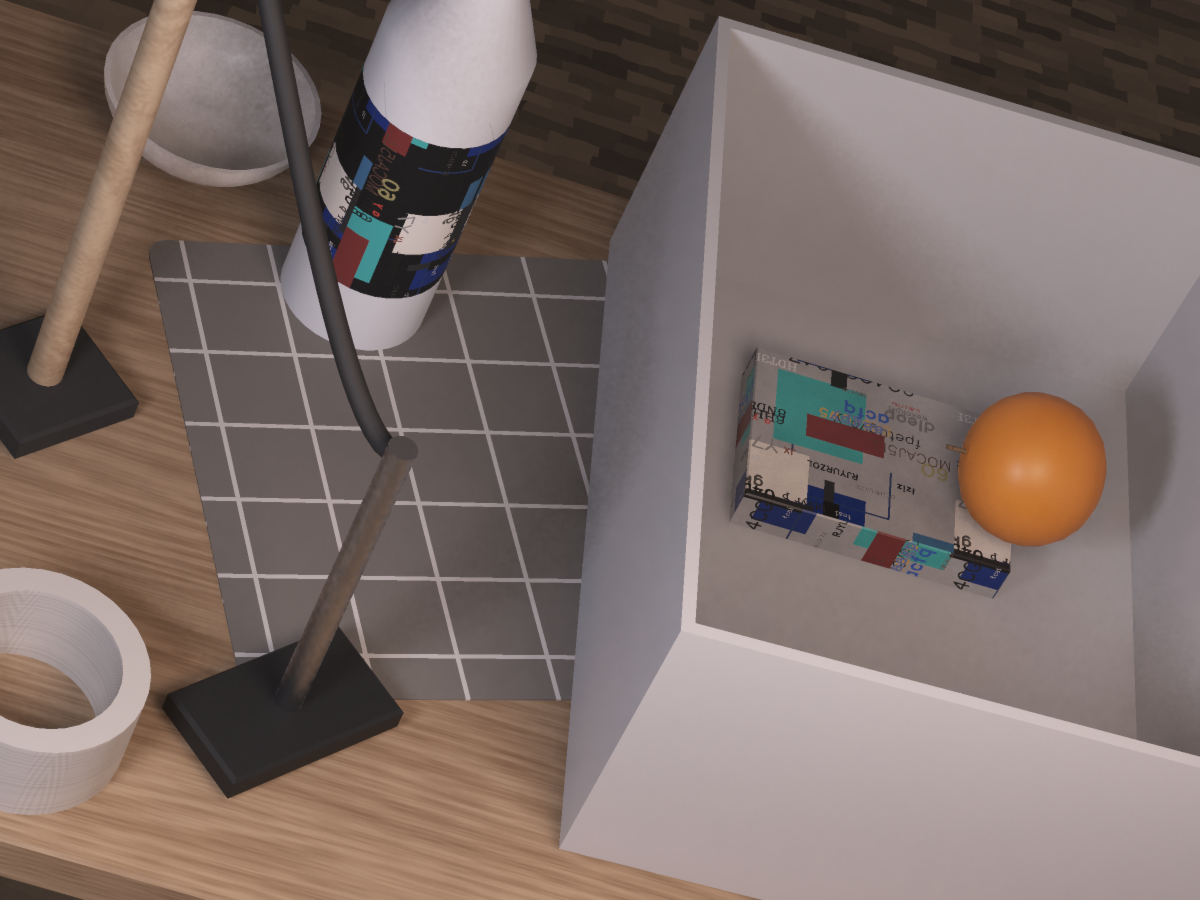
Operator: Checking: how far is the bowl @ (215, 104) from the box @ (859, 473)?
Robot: around 0.39 meters
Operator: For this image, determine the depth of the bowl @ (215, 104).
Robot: around 2.17 meters
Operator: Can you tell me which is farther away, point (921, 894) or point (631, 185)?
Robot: point (631, 185)
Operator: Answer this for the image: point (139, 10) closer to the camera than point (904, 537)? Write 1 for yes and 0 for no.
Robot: 0
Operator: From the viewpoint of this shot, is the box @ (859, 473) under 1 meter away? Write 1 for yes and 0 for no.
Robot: 0
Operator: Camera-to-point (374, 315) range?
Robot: around 2.08 meters
